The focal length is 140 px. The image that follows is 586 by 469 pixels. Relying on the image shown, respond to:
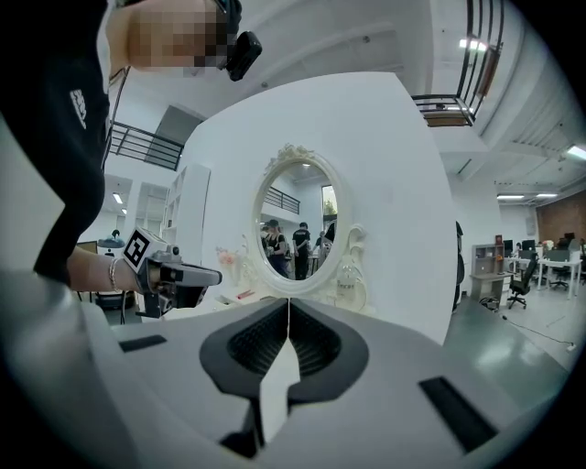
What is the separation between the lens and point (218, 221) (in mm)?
1044

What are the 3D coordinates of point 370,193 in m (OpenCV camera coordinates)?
(0.293, -0.145, 0.469)

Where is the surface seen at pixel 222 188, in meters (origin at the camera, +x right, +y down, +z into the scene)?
(-0.589, -0.374, 1.071)

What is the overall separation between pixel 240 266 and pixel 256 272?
15.7 cm

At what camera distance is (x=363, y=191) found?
483mm

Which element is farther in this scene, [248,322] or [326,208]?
[326,208]

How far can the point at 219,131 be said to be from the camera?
140.0 cm

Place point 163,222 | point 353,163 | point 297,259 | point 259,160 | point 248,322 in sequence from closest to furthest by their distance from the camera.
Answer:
point 248,322, point 353,163, point 297,259, point 259,160, point 163,222

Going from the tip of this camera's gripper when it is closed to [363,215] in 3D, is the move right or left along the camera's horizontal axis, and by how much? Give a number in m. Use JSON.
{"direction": "right", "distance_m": 0.270}

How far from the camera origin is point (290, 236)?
66.2 centimetres

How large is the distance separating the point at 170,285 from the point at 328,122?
33.74 inches

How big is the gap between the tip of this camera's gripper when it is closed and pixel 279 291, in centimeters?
54.5

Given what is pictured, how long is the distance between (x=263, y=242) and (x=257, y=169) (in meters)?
0.466

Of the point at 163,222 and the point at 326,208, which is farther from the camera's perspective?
the point at 163,222

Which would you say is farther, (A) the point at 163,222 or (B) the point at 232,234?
(A) the point at 163,222

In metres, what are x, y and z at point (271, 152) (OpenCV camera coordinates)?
(-0.128, -0.492, 0.776)

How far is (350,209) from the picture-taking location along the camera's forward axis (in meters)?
0.480

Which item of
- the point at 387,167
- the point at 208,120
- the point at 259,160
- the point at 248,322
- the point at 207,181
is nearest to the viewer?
the point at 248,322

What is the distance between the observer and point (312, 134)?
24.52 inches

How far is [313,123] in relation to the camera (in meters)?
0.626

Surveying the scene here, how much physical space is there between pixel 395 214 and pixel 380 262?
0.578ft

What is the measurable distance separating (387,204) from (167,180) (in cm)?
389.4

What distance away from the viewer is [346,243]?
1.525 feet

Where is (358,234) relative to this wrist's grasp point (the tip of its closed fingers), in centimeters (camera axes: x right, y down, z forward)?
(23.4, -4.4, 34.2)

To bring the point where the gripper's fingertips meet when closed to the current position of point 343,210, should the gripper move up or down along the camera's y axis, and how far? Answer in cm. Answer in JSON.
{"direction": "up", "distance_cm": 13.3}

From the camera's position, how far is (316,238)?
58.3cm

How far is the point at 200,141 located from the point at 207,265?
209.4 centimetres
